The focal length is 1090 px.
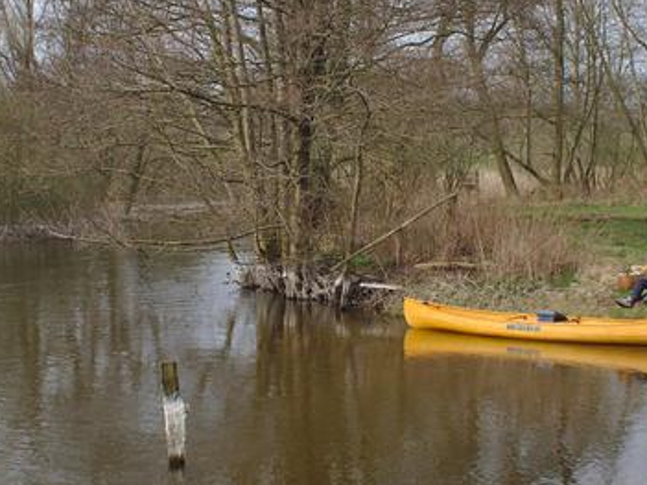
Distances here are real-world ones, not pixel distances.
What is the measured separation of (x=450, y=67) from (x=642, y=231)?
6713 mm

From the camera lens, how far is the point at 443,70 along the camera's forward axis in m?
17.2

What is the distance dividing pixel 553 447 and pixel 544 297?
7140 mm

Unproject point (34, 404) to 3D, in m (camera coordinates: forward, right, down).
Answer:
(11.22, -2.99, 1.67)

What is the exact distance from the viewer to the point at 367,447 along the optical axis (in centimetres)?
955

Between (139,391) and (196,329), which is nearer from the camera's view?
(139,391)

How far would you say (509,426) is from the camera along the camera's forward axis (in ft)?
33.4

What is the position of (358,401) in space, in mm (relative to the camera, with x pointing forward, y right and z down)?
(11345, 363, 1647)

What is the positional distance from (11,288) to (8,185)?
13.2 m

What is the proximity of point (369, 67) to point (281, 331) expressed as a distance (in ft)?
14.7

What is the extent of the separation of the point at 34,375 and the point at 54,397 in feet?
4.29

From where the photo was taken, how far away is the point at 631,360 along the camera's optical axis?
13.1m

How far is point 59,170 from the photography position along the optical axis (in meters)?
25.7

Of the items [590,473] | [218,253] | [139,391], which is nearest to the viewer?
[590,473]

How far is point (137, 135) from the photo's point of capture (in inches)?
727

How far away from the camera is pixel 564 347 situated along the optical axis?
545 inches

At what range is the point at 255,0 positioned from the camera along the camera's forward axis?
17896 millimetres

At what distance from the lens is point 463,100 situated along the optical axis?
17.9 m

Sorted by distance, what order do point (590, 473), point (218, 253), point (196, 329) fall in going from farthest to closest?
point (218, 253), point (196, 329), point (590, 473)

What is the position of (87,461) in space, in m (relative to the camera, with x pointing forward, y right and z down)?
(9.11, -1.97, 1.83)

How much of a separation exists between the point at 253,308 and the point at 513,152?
1952 cm

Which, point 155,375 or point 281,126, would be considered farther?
point 281,126
